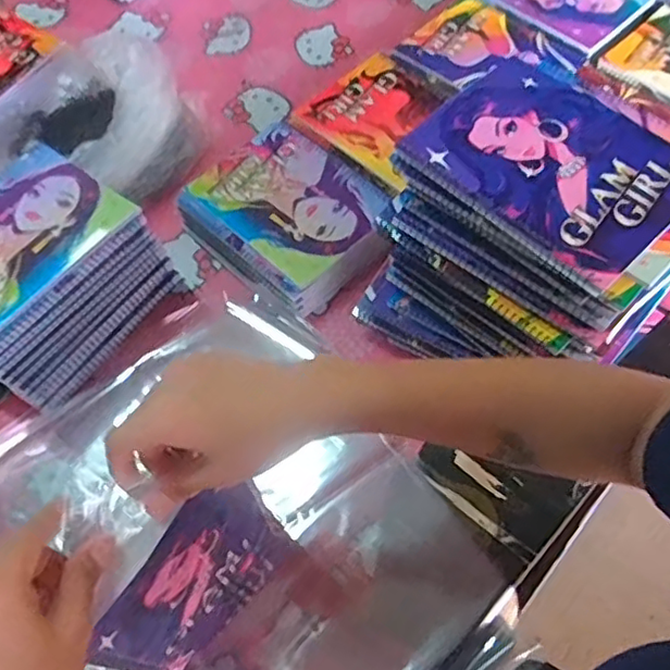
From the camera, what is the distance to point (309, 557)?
23.56 inches

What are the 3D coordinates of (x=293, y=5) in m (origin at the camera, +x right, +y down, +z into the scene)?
(-0.060, -0.489, 1.019)

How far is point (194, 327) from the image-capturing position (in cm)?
73.5

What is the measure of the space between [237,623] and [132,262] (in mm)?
361

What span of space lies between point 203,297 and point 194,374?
1.299ft

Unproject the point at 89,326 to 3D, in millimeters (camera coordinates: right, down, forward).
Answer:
(-243, -7, 683)

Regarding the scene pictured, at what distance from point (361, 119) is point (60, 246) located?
0.377 m

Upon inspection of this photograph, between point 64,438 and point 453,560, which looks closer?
point 453,560

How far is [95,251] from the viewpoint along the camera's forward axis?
0.642 meters

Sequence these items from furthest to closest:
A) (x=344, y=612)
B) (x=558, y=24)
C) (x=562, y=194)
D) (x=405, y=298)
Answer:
1. (x=558, y=24)
2. (x=405, y=298)
3. (x=344, y=612)
4. (x=562, y=194)

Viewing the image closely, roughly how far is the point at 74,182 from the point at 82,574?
443 millimetres

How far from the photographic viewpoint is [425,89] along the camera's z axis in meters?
0.833

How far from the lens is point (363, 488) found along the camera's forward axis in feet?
2.034

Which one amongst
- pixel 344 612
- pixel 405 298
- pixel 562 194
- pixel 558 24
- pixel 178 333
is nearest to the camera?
pixel 562 194

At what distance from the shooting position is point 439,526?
0.597 m

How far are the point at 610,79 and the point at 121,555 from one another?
76.9cm

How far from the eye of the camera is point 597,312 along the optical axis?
0.484 meters

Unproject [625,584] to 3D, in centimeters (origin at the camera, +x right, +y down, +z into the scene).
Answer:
(63.0, 54.0, 138.5)

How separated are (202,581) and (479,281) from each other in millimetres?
320

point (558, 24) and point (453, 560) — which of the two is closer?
point (453, 560)

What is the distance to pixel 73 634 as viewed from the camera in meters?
0.346

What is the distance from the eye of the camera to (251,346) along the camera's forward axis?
0.690 m

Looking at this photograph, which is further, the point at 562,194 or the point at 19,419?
the point at 19,419
